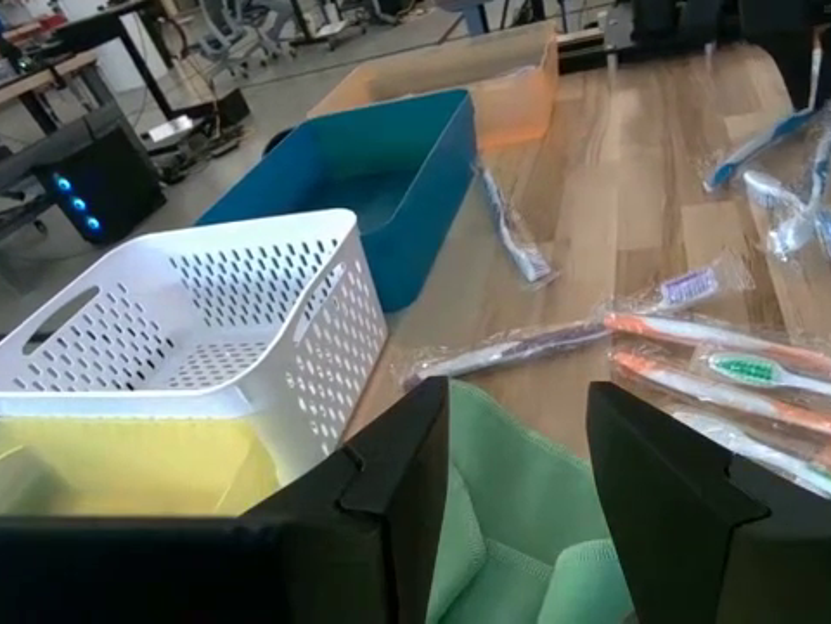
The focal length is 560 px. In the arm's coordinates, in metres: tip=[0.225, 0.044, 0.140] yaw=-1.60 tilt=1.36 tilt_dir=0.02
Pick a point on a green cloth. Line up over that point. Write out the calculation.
Green cloth: pixel (528, 571)
Spot straight below the gripper: below the image
Gap right in the image ~ -0.018 m
Gap up in the image ~ 0.050 m
Image right, in the arm's axes = (cos(yaw), sin(yaw)) = (cos(-1.60), sin(-1.60)) = (-0.029, -1.000)
Image up, in the arm's axes = (-sin(yaw), cos(yaw)) = (1.000, -0.029)
Move = gap right * image right + gap up * image up = -0.018 * (-0.029, -1.000) + 0.050 * (1.000, -0.029) = (0.051, 0.017) m
Target = tip + move = (0.225, 0.044) + (0.051, 0.017) = (0.276, 0.061) m
Length of the move = sqrt(0.051**2 + 0.017**2) = 0.054 m
Lined up already (within 0.02 m)? 0.054 >= 0.02, so no
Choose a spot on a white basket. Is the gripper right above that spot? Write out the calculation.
White basket: pixel (225, 328)
Spot straight below the gripper: below the image
Gap right in the image ~ -0.223 m
Gap up in the image ~ 0.264 m
Image right, in the arm's axes = (cos(yaw), sin(yaw)) = (cos(-1.60), sin(-1.60)) = (-0.029, -1.000)
Image up, in the arm's axes = (-sin(yaw), cos(yaw)) = (1.000, -0.029)
Move = gap right * image right + gap up * image up = -0.223 * (-0.029, -1.000) + 0.264 * (1.000, -0.029) = (0.270, 0.215) m
Target = tip + move = (0.225, 0.044) + (0.270, 0.215) = (0.495, 0.259) m
Length of the move = sqrt(0.270**2 + 0.215**2) = 0.345 m
Lined up (within 0.02 m)? 0.345 >= 0.02, so no
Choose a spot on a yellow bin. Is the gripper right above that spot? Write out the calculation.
Yellow bin: pixel (33, 467)
Spot straight below the gripper: below the image
Gap right in the image ~ -0.274 m
Gap up in the image ~ 0.125 m
Image right, in the arm's axes = (cos(yaw), sin(yaw)) = (cos(-1.60), sin(-1.60)) = (-0.029, -1.000)
Image up, in the arm's axes = (-sin(yaw), cos(yaw)) = (1.000, -0.029)
Move = gap right * image right + gap up * image up = -0.274 * (-0.029, -1.000) + 0.125 * (1.000, -0.029) = (0.133, 0.270) m
Target = tip + move = (0.225, 0.044) + (0.133, 0.270) = (0.358, 0.314) m
Length of the move = sqrt(0.133**2 + 0.270**2) = 0.301 m
Lined up (within 0.02 m)? 0.301 >= 0.02, so no
